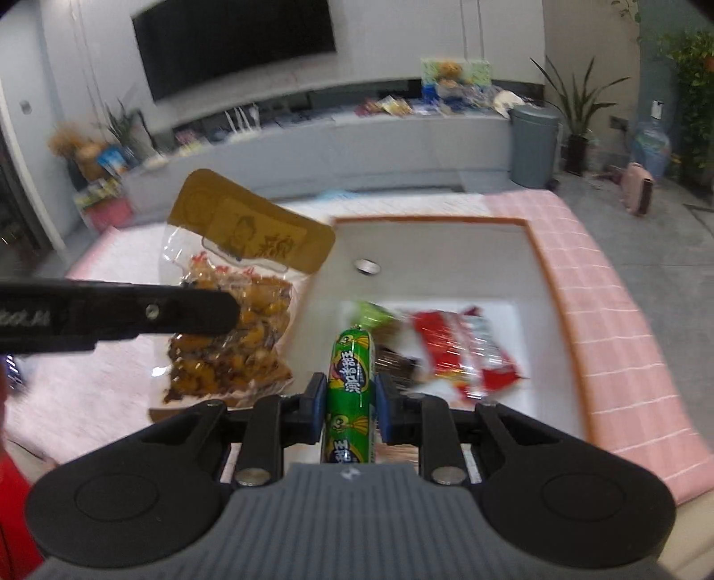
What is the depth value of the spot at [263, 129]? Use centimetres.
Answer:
166.2 cm
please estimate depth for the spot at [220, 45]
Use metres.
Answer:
1.325 m
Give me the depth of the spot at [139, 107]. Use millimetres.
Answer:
1631 mm
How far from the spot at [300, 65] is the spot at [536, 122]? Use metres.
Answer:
1.252 m
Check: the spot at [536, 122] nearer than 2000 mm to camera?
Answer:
yes
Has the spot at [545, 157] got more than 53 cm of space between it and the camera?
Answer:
yes
